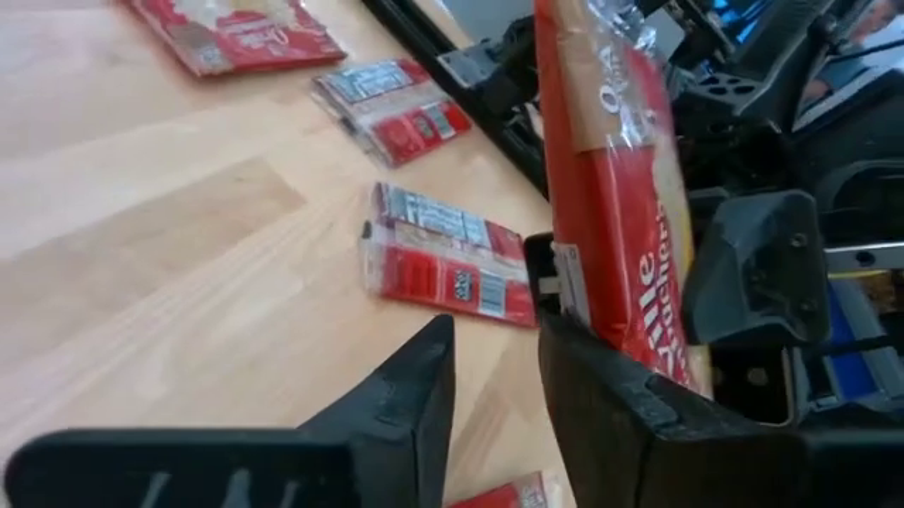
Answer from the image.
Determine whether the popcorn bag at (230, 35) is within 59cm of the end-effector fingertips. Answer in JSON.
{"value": true}
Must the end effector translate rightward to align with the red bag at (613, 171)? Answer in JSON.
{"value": true}
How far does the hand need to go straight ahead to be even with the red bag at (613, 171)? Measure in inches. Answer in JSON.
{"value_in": 0.2}
